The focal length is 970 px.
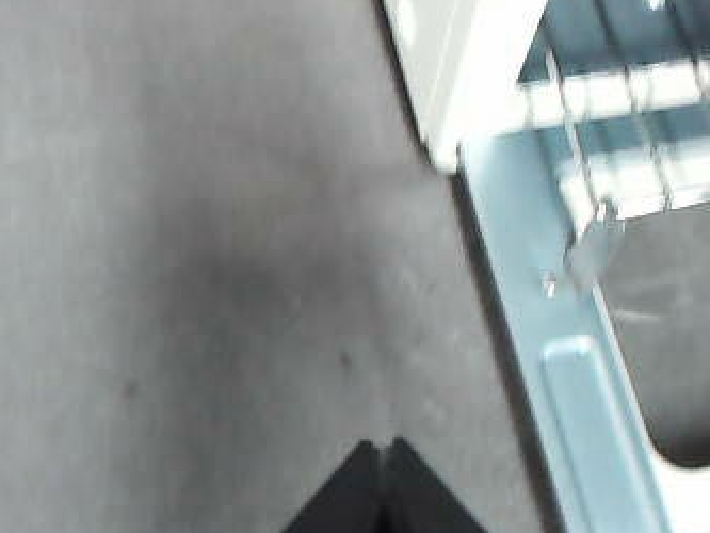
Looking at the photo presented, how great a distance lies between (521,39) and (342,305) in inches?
4.76

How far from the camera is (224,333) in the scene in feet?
1.142

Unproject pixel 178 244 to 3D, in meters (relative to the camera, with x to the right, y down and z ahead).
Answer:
(-0.065, -0.008, 0.360)

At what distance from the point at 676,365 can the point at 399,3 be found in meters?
0.167

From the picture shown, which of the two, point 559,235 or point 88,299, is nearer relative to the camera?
point 559,235

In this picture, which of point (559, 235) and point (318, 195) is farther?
point (318, 195)

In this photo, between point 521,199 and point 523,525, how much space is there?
110mm

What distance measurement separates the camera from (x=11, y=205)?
36.2cm

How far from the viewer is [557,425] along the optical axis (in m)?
0.299

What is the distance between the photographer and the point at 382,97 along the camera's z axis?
38.9 centimetres

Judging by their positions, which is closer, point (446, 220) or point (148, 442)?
point (148, 442)

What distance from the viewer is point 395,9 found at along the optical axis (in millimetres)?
355

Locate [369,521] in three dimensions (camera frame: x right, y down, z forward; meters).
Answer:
(0.002, 0.027, 0.102)

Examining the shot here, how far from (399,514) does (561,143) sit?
0.260 m

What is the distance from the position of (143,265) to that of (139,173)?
3.8cm

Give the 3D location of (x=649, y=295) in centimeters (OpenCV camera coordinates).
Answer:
(11.1, 1.1, 36.3)

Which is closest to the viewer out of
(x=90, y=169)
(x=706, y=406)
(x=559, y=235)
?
(x=559, y=235)

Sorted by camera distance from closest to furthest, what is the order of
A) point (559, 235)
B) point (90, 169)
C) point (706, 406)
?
point (559, 235) < point (706, 406) < point (90, 169)

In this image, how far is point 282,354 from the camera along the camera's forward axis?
0.346m

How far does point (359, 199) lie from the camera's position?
1.217 feet

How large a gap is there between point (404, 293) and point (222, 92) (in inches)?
4.33

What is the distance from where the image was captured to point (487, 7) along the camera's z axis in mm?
264

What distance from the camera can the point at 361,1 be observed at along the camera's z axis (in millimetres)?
406
